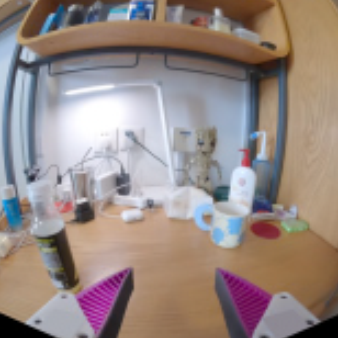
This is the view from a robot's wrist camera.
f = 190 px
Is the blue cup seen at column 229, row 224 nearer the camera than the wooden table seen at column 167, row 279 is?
No.
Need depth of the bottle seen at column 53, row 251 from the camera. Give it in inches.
Around 8.4 in.
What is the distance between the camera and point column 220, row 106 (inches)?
Around 28.4 in.
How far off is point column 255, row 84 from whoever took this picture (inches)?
Around 26.7 in.
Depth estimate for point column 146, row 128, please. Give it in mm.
Around 683 mm.
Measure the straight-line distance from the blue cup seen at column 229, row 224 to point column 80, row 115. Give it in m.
Around 0.601 m.
